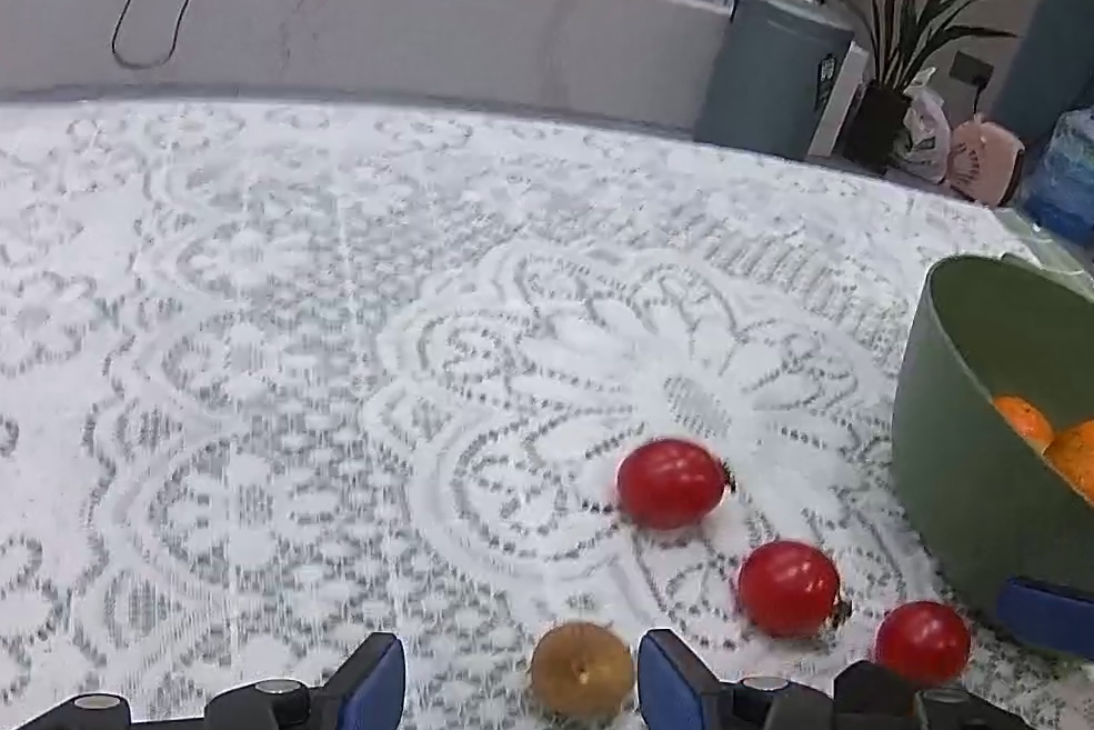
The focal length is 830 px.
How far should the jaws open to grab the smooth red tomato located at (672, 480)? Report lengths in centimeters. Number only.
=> 3.3
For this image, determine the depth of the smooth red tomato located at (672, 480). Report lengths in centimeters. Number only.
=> 26.7
